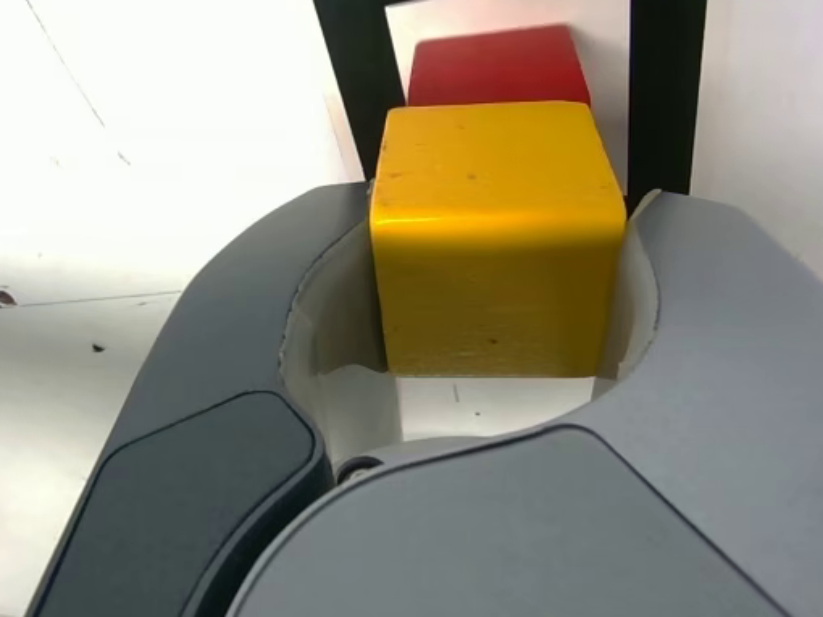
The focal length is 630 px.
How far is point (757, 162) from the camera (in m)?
0.182
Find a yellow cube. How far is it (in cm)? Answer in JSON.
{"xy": [499, 233], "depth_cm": 9.6}
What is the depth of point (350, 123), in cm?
18.8
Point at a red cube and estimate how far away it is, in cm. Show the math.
Location: (496, 65)
Edge pixels: (412, 65), (581, 65)
Size in the image = 581 - 412 = 169 px
Real size ~ 4.2 cm
Distance from the camera = focal length * real size / size in the image = 630 * 4.2 / 169 = 15.7 cm
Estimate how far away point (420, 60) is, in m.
0.161
